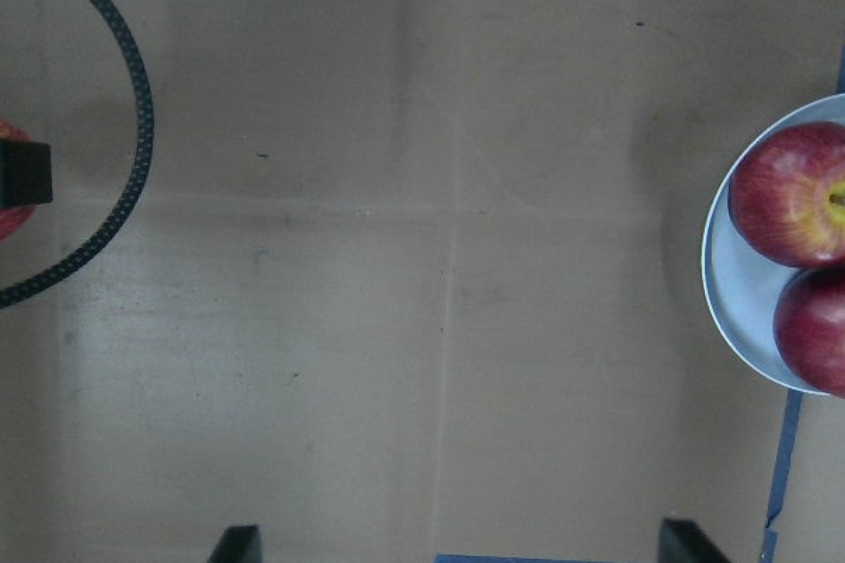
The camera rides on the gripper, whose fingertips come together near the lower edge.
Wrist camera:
* **in-plane offset from the tool axis to the apple located at (792,184):** 7.3 inches right, then 4.1 inches up
* **the apple located at (792,184) observed depth:** 13.2 inches
